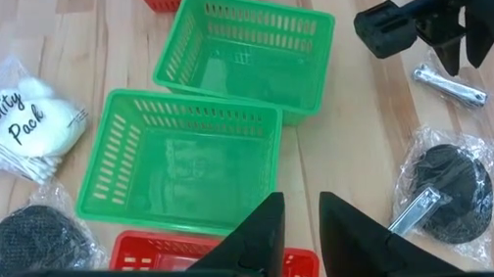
Looking at this photo directly, which side of the picture is the dark disc @ (449, 170) on, left or right? -> right
The dark disc @ (449, 170) gets reached by a sideways scan starting at the image centre if the scan goes which way, right or left? -> right
